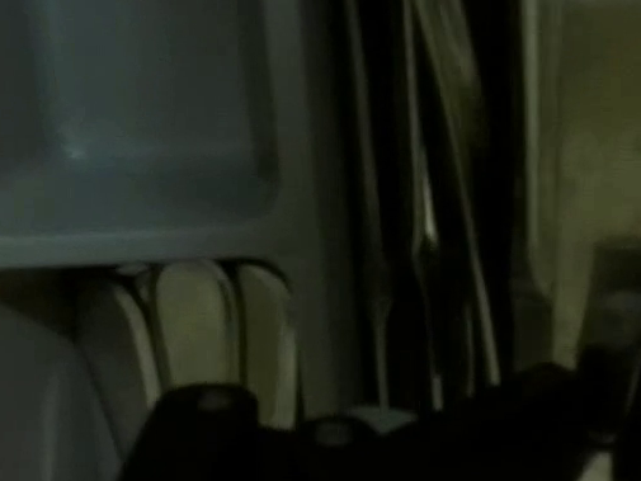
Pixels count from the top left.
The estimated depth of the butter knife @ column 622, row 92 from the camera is 14.1 cm.
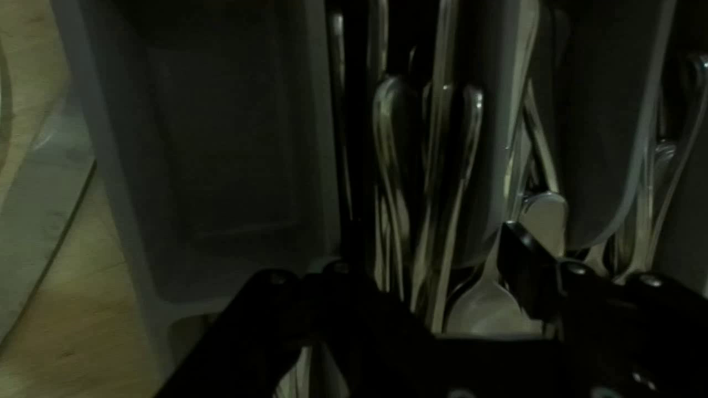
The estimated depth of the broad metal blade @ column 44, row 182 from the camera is 15.7 cm.
